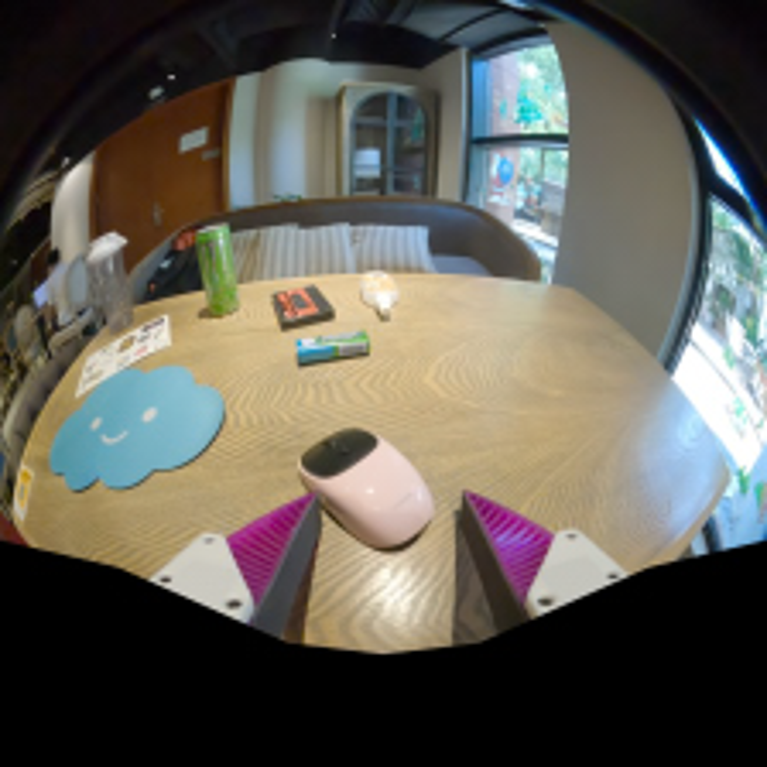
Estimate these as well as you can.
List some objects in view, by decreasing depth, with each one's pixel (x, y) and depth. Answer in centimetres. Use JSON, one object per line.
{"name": "brown sofa", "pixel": [460, 237], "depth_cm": 135.2}
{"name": "striped cushion", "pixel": [244, 244], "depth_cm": 121.6}
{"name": "striped cushion", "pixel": [374, 248], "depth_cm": 117.0}
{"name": "striped cushion", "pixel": [282, 251], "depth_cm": 111.1}
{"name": "clear light bulb", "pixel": [378, 289], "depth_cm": 44.9}
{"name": "black red box", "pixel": [303, 306], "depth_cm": 41.8}
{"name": "green can", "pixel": [214, 244], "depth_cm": 36.3}
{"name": "pink computer mouse", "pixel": [371, 487], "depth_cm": 17.7}

